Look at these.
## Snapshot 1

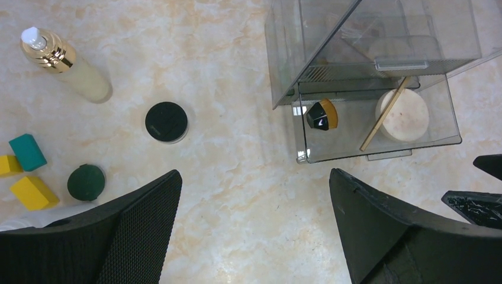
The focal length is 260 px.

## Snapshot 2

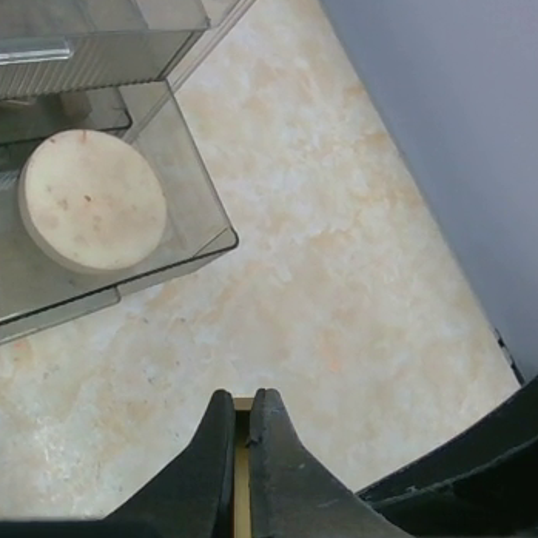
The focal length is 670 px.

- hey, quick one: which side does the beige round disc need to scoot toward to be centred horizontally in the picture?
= right
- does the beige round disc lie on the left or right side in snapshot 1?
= right
